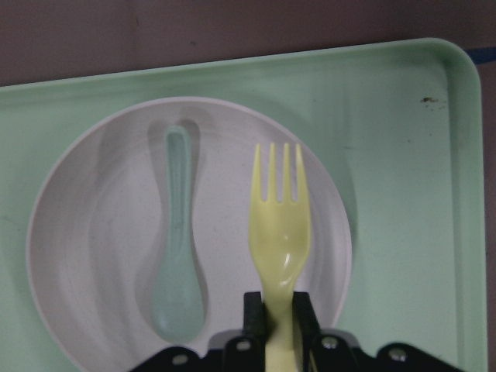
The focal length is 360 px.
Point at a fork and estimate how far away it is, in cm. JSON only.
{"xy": [280, 236], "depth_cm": 15.8}
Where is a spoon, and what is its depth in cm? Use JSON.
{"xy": [178, 315], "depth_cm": 24.5}
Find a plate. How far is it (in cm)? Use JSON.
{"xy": [98, 222], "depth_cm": 23.5}
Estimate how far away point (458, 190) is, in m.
0.24
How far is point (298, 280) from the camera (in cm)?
25.1
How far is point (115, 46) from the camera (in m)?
0.23
